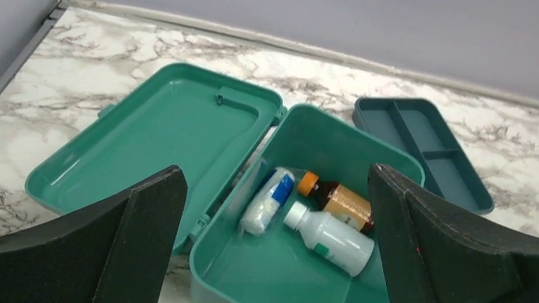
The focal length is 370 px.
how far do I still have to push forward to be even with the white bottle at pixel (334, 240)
0.074 m.

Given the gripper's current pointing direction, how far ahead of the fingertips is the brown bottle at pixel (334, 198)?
0.125 m.

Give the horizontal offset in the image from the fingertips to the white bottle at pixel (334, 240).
0.051 m right.

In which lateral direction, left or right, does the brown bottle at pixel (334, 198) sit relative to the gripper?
Right.

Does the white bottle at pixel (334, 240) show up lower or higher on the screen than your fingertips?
Lower.

